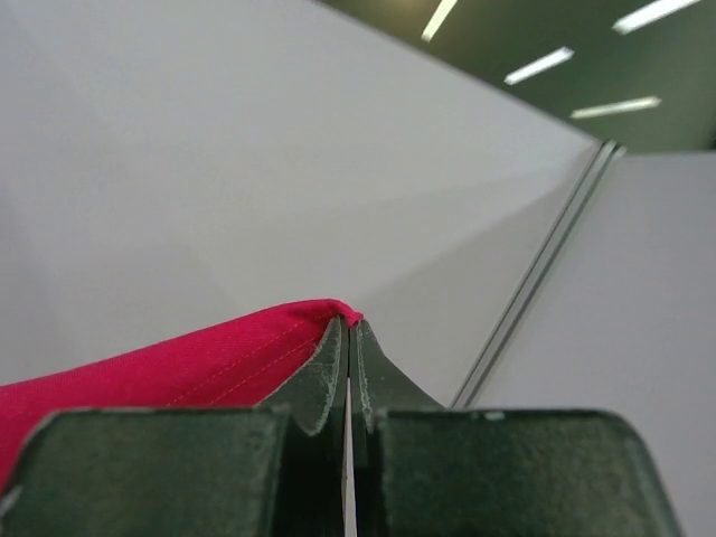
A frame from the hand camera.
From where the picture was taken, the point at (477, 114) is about 724 mm away.
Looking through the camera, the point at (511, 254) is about 769 mm away.
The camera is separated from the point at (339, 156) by 726 mm.
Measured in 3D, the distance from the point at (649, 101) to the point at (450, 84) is 2011 mm.
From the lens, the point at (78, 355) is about 779 mm away.
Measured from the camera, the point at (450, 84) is 713 mm away.
